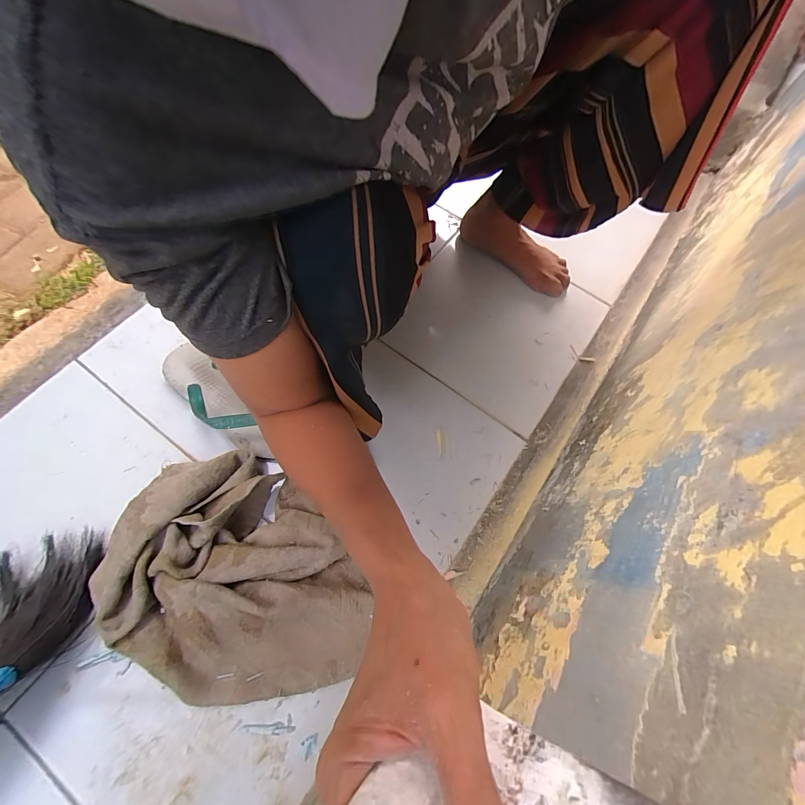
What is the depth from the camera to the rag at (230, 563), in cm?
40.6
